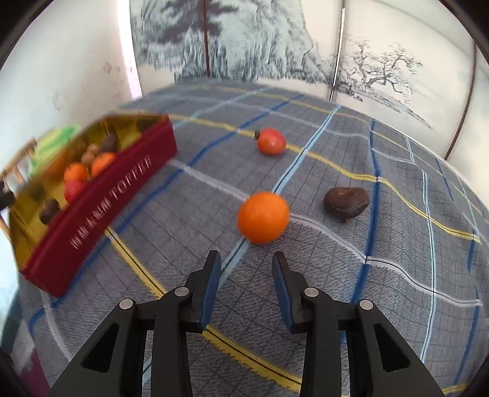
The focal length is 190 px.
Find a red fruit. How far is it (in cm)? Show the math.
Pixel: (270, 142)
Endpoints: (257, 145), (284, 137)
Size in pixels = √((284 - 257)² + (145 - 137)²) = 28 px
Actual size ≈ 3.3 cm
Depth = focal length · actual size / size in pixels = 190 · 3.3 / 28 = 22.4 cm
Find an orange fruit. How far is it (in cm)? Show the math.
Pixel: (263, 214)
Endpoints: (245, 237), (282, 198)
Size in pixels = √((282 - 245)² + (237 - 198)²) = 54 px
Actual size ≈ 3.8 cm
Depth = focal length · actual size / size in pixels = 190 · 3.8 / 54 = 13.4 cm
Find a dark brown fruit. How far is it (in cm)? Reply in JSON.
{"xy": [345, 203], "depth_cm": 14.4}
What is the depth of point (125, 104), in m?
0.434
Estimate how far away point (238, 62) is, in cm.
55.8
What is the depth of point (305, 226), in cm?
15.4
